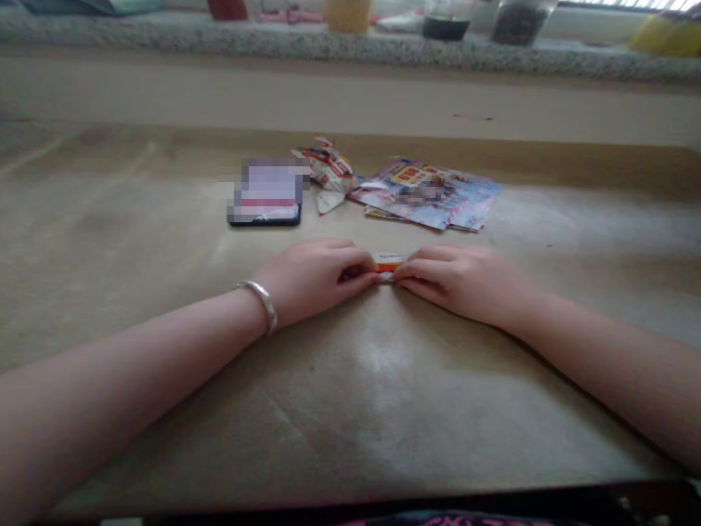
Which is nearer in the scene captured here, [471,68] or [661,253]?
[661,253]

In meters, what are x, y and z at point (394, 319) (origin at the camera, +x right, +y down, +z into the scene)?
(0.039, 0.067, 0.263)

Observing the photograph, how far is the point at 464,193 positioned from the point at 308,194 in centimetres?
21.3

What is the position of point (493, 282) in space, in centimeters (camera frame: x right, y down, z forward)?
(10.7, 1.9, 21.5)

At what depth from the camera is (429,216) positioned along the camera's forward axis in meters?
0.35

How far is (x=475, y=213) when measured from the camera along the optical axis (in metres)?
0.36

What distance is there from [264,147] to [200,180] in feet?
0.43

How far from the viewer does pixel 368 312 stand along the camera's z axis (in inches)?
10.54

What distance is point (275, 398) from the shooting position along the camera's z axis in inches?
8.49

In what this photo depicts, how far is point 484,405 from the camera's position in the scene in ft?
0.69

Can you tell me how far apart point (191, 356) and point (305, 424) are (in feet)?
0.31

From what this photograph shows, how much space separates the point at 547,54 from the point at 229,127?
1.592 ft

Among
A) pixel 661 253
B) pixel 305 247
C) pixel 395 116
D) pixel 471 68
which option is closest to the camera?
pixel 305 247

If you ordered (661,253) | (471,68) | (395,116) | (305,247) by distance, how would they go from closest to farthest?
(305,247) < (661,253) < (471,68) < (395,116)

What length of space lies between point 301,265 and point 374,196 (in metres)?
0.20

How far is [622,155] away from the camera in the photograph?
1.465ft

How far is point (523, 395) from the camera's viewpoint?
21.6 cm

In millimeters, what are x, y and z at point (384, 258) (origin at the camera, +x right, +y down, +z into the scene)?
(35, -7, 302)

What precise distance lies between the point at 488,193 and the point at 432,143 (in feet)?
0.54

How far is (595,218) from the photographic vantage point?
363mm

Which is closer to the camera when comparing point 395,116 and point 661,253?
point 661,253

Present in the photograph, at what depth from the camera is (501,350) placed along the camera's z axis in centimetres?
24.0

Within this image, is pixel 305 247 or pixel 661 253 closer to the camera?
pixel 305 247
